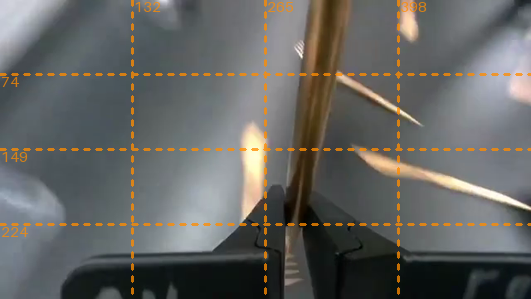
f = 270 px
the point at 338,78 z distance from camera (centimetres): 39.6
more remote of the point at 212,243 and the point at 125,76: point at 125,76
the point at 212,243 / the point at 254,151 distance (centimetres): 12.2
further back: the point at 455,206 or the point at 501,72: point at 501,72
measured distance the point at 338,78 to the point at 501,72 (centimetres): 26.3
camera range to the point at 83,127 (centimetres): 35.0
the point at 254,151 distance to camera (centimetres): 34.8
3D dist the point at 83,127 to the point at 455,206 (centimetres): 48.9
